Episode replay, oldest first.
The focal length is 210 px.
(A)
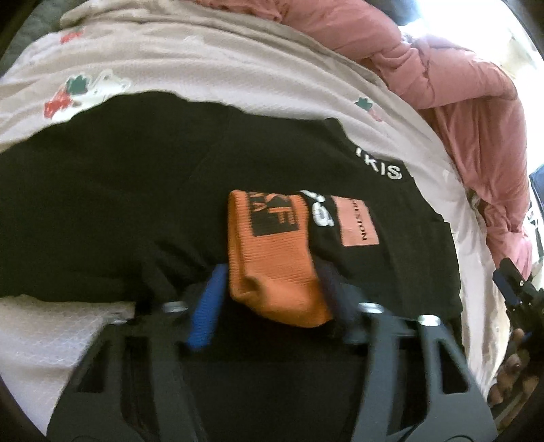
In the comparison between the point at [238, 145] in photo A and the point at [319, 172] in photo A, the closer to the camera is the point at [238, 145] in photo A.
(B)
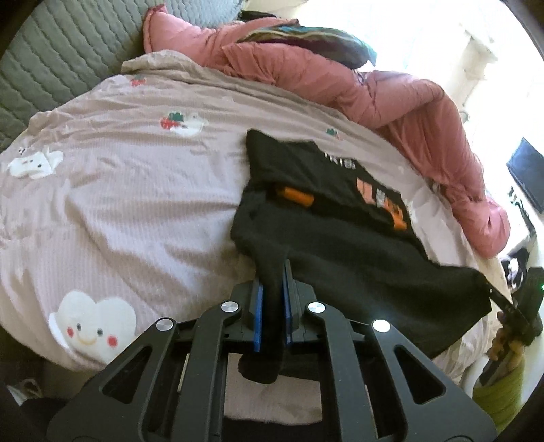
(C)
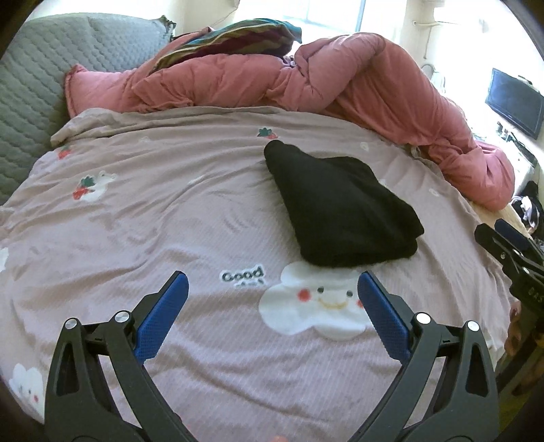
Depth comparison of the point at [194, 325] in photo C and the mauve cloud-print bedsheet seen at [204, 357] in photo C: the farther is the point at [194, 325] in photo C.
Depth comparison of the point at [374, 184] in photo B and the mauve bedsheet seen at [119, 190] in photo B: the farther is the point at [374, 184] in photo B.
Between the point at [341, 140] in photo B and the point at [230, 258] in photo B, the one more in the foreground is the point at [230, 258] in photo B.
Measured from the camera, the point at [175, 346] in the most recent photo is 0.14 metres away.
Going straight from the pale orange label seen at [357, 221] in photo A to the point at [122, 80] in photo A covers 0.27 metres.
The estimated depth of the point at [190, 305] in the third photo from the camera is 0.18 metres.
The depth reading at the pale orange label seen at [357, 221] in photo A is 0.17 metres.
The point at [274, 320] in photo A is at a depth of 0.11 metres.
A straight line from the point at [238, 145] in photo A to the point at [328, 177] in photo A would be 0.08 metres long.
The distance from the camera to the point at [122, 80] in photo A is 0.14 metres.
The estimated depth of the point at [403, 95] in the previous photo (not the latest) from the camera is 0.52 metres.
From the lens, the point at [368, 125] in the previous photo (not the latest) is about 0.64 metres away.
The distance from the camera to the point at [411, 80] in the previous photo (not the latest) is 0.49 metres.
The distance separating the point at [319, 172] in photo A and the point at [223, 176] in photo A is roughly 0.09 metres.
